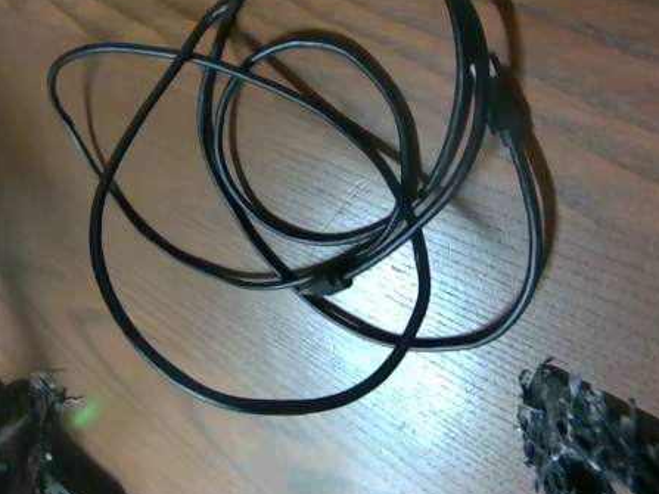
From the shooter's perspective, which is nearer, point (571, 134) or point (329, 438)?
point (571, 134)

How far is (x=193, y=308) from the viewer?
0.29 meters

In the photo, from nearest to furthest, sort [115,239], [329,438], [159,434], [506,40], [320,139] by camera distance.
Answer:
[506,40], [320,139], [329,438], [115,239], [159,434]

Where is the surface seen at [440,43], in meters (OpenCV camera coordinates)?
(0.041, -0.077, 0.188)

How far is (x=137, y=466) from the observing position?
38.8 centimetres

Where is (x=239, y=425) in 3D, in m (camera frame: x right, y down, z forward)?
(-0.060, 0.118, 0.310)

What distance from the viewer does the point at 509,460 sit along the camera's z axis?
234 millimetres

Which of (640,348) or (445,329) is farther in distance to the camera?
(445,329)

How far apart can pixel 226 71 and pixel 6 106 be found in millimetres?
209

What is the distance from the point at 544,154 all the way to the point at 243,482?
28.2 cm

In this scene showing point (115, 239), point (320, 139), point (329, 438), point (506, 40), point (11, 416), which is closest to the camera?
point (11, 416)

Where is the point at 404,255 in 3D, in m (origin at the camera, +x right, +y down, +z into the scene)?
(0.033, 0.004, 0.223)

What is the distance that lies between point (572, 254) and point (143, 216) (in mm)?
229

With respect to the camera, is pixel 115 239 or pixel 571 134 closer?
pixel 571 134

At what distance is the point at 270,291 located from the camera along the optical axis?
26.2 cm

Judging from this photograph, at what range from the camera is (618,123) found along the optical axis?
0.570ft

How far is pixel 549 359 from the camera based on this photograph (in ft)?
0.69

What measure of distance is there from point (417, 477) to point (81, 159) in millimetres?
277

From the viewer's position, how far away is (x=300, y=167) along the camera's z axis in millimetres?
230

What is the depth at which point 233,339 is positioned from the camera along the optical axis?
11.30 inches

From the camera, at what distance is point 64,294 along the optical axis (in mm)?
354

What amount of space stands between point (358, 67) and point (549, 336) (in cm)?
13.5

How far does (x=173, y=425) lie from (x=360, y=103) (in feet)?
0.89
